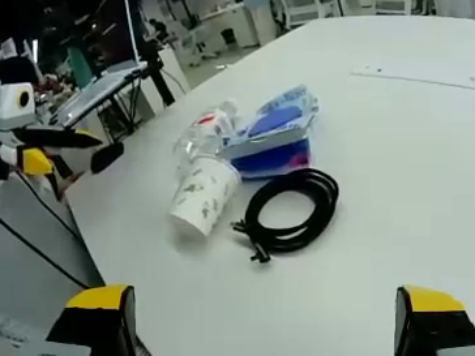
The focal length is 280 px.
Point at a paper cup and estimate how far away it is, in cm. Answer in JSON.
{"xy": [212, 180], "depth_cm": 29.9}
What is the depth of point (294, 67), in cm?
66.1
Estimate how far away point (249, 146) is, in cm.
32.1
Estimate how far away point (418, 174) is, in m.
0.276
